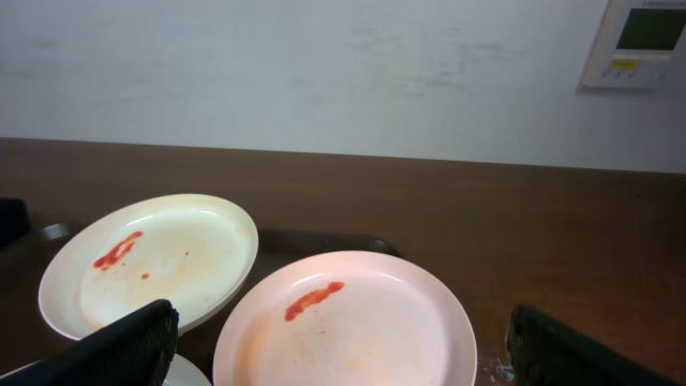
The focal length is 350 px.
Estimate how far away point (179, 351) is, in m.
0.28
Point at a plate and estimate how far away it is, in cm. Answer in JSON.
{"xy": [348, 320], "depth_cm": 29.7}
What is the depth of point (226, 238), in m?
0.37
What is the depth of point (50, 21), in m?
0.57
